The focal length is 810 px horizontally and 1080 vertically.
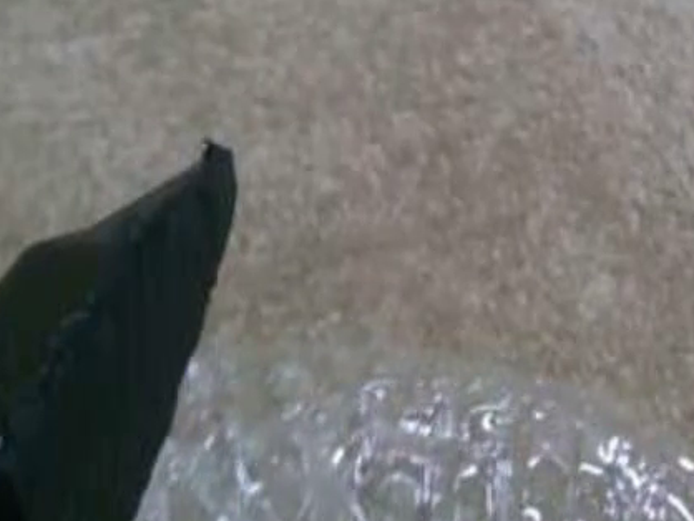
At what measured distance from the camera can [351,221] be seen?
0.256 m

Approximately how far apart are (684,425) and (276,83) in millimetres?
158

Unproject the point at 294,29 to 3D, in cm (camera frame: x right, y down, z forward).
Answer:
(-1.8, -6.3, 29.6)

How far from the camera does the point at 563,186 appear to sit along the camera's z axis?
0.890 feet

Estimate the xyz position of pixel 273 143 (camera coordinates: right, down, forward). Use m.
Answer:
(-0.022, -0.029, 0.268)

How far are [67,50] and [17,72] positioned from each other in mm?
16

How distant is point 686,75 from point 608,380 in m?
0.126

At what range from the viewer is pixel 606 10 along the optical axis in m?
0.322

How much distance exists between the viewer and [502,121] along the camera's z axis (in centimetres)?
28.4

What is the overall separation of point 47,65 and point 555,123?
17.0 centimetres

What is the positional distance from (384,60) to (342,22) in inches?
0.81

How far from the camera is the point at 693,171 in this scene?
28.0 cm

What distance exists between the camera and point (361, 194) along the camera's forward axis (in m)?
0.262

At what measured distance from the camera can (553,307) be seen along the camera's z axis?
24.6 cm

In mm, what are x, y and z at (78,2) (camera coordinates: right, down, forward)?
(-89, -67, 291)

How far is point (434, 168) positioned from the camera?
27.0cm

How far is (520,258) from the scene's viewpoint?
0.834 ft

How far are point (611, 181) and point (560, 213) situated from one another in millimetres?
25
